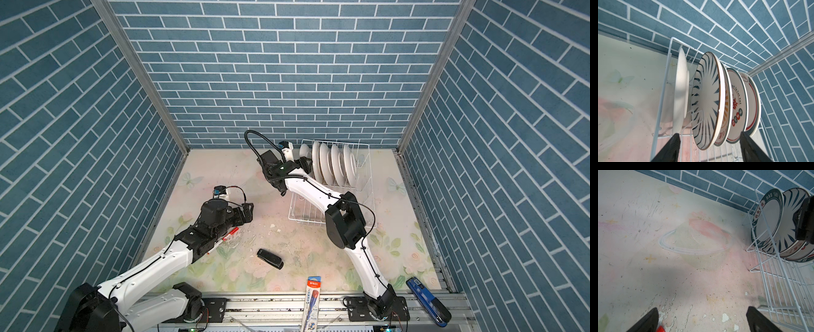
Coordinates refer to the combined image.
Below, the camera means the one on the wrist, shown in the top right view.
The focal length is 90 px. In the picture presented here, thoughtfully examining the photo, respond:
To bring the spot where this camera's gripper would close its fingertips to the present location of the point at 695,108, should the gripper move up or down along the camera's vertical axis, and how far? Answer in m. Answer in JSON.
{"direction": "down", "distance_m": 0.021}

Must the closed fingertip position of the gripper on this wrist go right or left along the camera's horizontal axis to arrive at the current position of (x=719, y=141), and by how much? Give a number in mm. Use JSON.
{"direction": "right", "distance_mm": 26}

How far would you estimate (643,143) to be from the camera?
0.663 ft

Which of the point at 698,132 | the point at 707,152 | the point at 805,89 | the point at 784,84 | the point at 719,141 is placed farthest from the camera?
the point at 784,84

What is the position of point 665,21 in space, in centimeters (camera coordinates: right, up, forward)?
(-12.2, 16.5, 28.4)

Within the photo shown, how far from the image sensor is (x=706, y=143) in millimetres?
157

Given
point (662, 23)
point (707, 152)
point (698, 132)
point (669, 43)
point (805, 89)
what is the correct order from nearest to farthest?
point (698, 132)
point (707, 152)
point (662, 23)
point (669, 43)
point (805, 89)

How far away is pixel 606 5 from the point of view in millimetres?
235

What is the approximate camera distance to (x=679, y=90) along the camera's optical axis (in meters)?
0.140

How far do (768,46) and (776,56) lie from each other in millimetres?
111

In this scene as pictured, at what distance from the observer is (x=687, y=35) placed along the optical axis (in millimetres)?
330

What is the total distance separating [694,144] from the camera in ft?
0.848

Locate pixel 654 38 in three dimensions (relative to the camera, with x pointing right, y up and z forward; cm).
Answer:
(-17.8, 13.4, 32.4)

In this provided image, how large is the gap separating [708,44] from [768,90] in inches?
17.62

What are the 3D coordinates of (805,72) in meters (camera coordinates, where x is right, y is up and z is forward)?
(0.483, 0.040, 0.427)

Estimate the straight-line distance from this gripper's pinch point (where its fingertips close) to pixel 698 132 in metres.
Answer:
0.137

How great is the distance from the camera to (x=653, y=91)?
0.867 ft

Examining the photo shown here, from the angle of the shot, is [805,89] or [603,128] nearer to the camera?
[603,128]

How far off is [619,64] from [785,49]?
2.316ft

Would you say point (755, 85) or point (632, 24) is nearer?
point (755, 85)

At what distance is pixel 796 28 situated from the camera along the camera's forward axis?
38.5 centimetres

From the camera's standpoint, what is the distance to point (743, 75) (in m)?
0.272

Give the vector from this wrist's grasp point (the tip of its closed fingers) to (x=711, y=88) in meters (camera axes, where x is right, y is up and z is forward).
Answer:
(0.010, 0.040, 0.091)

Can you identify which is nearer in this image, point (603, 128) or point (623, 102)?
point (603, 128)

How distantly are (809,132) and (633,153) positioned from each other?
0.648m

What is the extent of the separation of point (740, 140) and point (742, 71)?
57.8 centimetres

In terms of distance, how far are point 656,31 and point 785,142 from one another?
72.9 centimetres
